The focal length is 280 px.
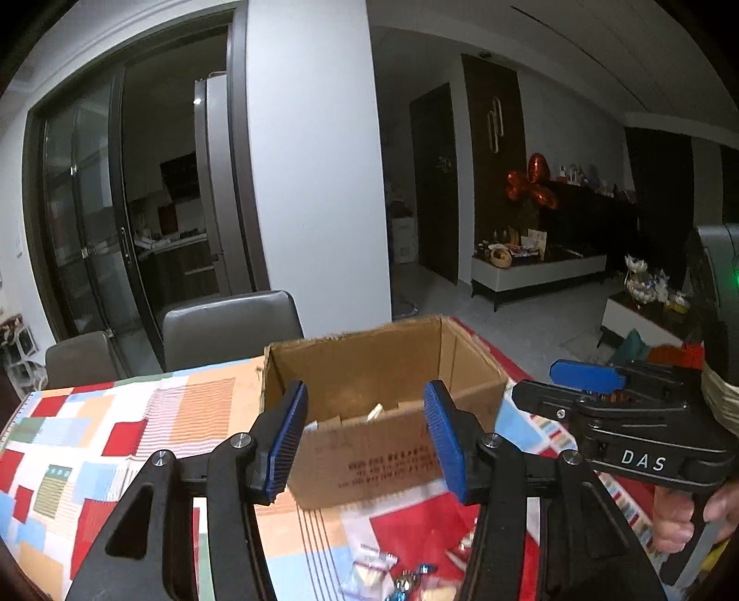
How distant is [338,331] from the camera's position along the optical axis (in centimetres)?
149.5

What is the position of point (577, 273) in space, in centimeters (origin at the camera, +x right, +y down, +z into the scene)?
(226.7, -43.6, 241.0)

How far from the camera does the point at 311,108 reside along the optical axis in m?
1.00

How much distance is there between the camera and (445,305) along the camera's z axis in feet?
8.00

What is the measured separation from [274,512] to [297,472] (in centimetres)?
11.1

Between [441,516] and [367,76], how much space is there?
1.53 m

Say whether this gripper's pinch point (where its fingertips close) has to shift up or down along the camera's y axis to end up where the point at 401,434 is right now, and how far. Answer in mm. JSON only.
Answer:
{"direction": "down", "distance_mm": 70}

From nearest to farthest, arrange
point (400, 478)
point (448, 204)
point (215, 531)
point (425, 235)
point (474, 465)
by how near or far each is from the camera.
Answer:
1. point (215, 531)
2. point (474, 465)
3. point (400, 478)
4. point (448, 204)
5. point (425, 235)

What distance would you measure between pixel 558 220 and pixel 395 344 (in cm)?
297.6

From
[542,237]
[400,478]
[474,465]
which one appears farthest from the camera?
[542,237]

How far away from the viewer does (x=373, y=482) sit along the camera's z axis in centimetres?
26.5

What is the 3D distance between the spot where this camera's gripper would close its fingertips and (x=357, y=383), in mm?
256

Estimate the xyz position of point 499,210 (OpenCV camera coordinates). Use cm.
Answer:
(121.9, -95.3, 227.0)

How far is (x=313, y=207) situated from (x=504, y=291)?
1.86 meters

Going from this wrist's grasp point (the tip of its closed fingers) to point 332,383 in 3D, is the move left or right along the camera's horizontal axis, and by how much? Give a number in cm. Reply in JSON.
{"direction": "left", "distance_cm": 4.4}

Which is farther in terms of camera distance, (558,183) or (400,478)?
(558,183)

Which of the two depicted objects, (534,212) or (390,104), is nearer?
(534,212)

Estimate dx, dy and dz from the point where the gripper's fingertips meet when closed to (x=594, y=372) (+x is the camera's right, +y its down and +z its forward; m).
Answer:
(0.154, 0.004, 0.012)

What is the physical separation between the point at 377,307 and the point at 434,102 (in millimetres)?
2397

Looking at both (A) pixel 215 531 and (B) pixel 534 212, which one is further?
(B) pixel 534 212

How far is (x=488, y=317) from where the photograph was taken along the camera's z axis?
2.17 meters

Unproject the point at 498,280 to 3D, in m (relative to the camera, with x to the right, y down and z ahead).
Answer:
(1.070, -0.276, 2.111)

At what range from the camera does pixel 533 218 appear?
2.31 meters

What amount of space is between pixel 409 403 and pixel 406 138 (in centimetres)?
356.6

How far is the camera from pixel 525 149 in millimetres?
2077

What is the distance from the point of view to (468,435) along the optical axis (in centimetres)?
8.4

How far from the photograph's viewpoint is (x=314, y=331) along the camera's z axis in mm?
1462
